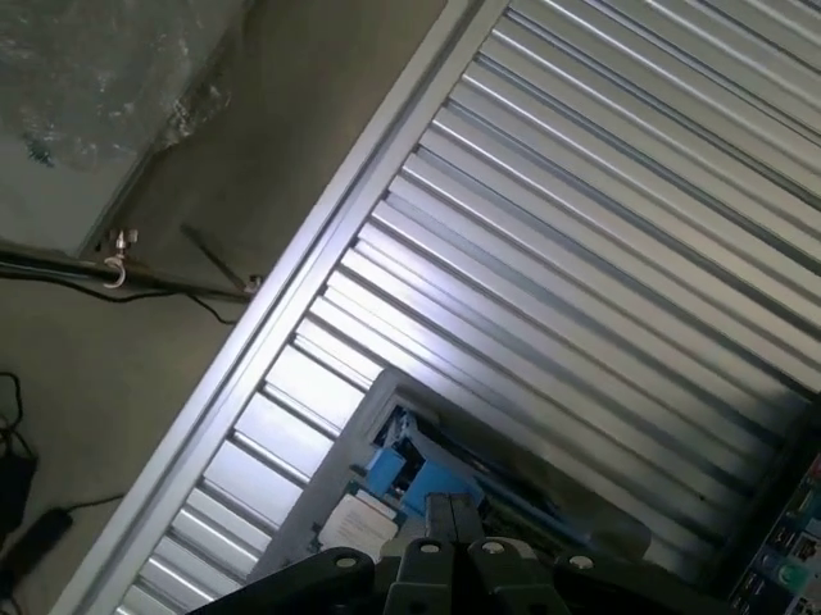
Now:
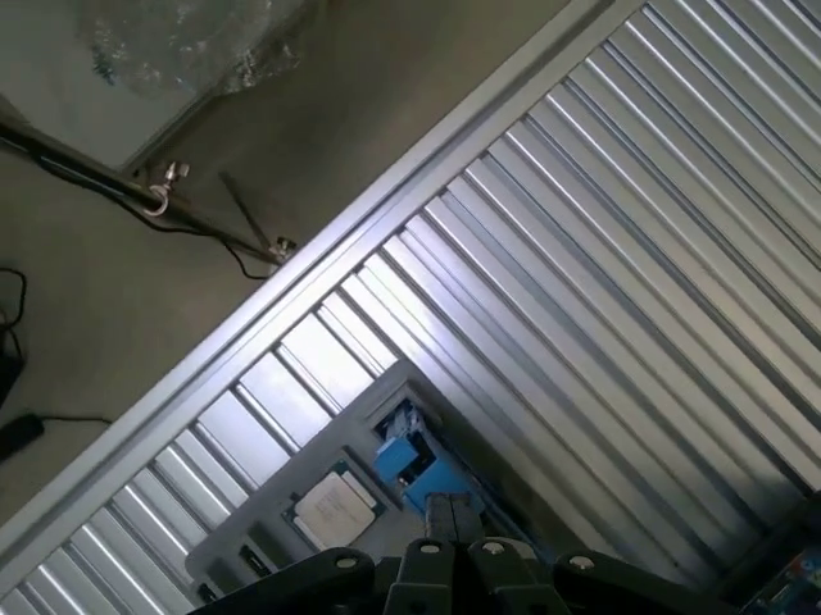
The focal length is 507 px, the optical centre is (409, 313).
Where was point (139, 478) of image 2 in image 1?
[161, 548]
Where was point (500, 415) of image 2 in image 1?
[497, 398]
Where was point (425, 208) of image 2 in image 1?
[372, 214]
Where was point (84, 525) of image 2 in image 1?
[118, 608]
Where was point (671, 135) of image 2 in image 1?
[595, 84]
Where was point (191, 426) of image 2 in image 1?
[199, 483]
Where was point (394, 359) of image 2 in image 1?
[379, 369]
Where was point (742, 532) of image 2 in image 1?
[757, 451]
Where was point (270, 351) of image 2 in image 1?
[257, 392]
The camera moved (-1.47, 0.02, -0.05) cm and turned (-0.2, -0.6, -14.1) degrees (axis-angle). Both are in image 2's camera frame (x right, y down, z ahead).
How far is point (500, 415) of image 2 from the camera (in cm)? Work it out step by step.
Same point in image 1: (497, 398)
Lens distortion: small
Corrected for the turn = (497, 398) rotated by (0.2, 0.6, 14.1) degrees = (479, 416)
Shift in x = 479 - 500 = -21 px
Pixels from centre = 479 - 409 = 70 px
Depth = (focal length * move right - pixels from centre * move ahead) / shift = (507 * (-1.47) - 70 * (-0.05)) / (-21) = (-745.29 - (-3.5)) / (-21) = -741.79 / (-21) = 35.3 cm
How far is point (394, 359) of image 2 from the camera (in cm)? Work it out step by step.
Same point in image 1: (379, 369)
Lens distortion: small
Corrected for the turn = (379, 369) rotated by (0.2, 0.6, 14.1) degrees = (372, 359)
Shift in x = 372 - 394 = -22 px
Pixels from centre = 372 - 409 = -37 px
Depth = (focal length * move right - pixels from centre * move ahead) / shift = (507 * (-1.47) - (-37) * (-0.05)) / (-22) = (-745.29 - 1.85) / (-22) = -747.14 / (-22) = 34.0 cm
